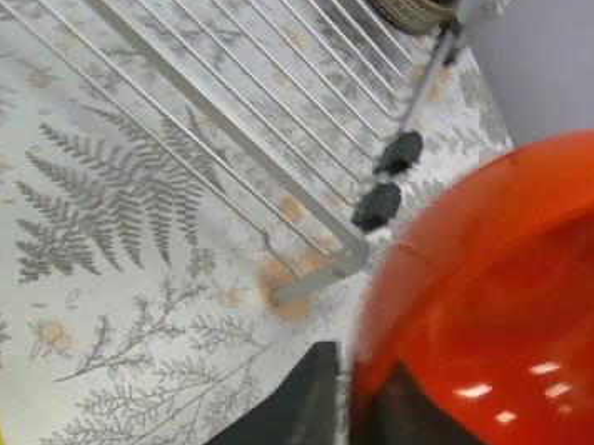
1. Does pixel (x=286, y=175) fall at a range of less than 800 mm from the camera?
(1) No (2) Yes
2
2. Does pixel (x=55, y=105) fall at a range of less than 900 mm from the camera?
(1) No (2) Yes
2
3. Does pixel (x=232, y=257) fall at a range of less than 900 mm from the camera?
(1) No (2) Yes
2
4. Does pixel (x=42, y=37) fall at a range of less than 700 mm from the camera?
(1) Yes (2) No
1
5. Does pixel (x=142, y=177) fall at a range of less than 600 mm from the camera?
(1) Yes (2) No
1
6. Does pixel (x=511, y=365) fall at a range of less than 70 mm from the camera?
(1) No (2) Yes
1
